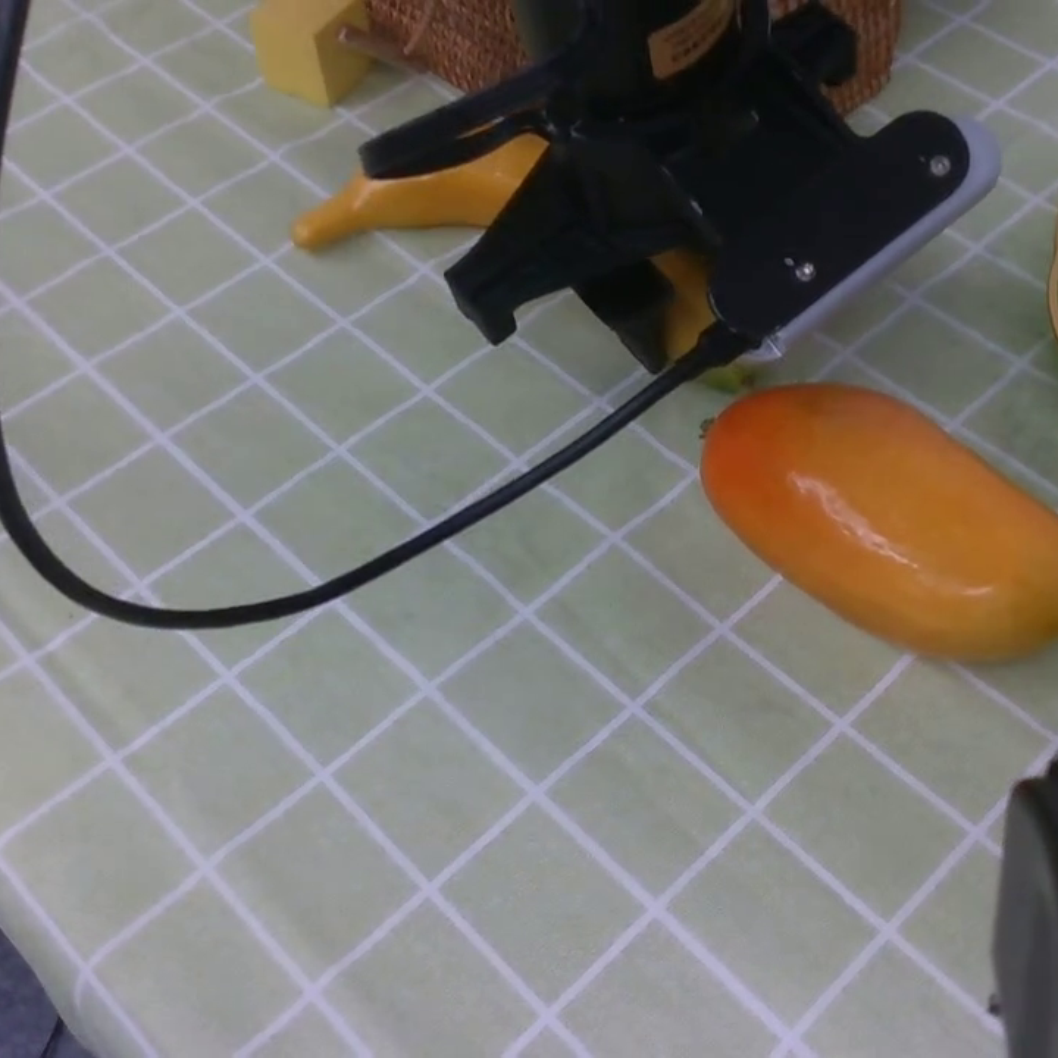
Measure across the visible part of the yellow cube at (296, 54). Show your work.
Actual span ≈ 4.4 cm
Endpoints: (257, 54), (362, 54)
Span in the image = 362 − 257 = 105 px
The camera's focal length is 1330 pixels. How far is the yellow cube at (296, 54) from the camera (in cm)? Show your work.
Depth = focal length × actual span ÷ span in the image = 1330 × 4.4 ÷ 105 = 55.7 cm
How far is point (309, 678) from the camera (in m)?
0.409
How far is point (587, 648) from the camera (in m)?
0.413
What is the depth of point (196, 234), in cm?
53.4
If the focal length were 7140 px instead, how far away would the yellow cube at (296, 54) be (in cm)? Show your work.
Depth = focal length × actual span ÷ span in the image = 7140 × 4.4 ÷ 105 = 299.2 cm
